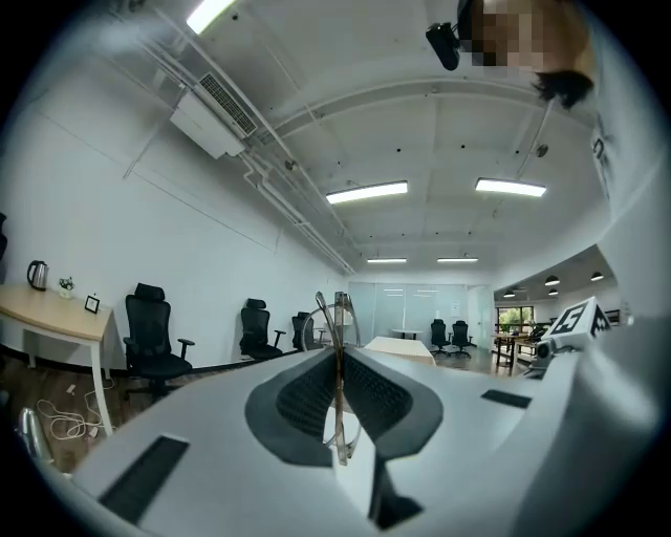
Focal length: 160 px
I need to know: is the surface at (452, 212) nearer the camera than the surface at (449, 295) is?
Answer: yes
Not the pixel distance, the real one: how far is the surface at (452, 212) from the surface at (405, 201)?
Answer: 1.30 m
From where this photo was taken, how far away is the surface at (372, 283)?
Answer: 6.05 m
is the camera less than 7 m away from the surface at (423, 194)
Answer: yes
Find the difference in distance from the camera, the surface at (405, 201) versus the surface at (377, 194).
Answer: 1.26 m
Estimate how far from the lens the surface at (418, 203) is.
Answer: 3.31 m
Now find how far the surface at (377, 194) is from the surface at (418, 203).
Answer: 1.89 m
